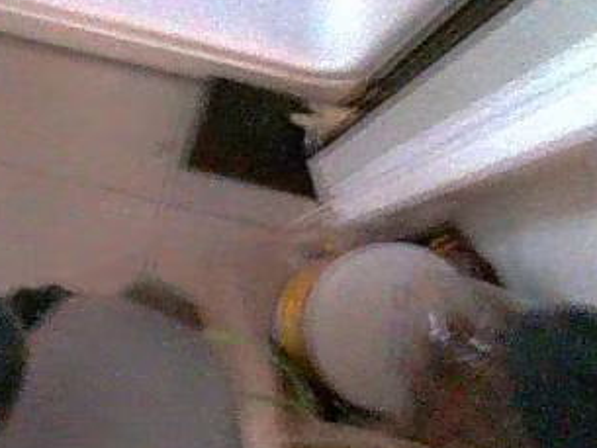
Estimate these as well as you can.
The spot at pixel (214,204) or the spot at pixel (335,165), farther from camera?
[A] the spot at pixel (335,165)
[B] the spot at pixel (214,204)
[B] the spot at pixel (214,204)

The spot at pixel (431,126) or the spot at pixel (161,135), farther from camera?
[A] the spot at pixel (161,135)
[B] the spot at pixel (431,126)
[A] the spot at pixel (161,135)

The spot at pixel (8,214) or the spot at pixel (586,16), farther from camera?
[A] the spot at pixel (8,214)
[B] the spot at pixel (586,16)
[A] the spot at pixel (8,214)

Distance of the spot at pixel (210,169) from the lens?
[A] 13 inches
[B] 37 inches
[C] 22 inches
[C] 22 inches

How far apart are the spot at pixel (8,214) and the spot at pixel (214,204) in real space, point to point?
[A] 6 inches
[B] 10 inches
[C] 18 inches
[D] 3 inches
[A] 6 inches

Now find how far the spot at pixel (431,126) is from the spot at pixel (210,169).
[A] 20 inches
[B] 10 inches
[B] 10 inches

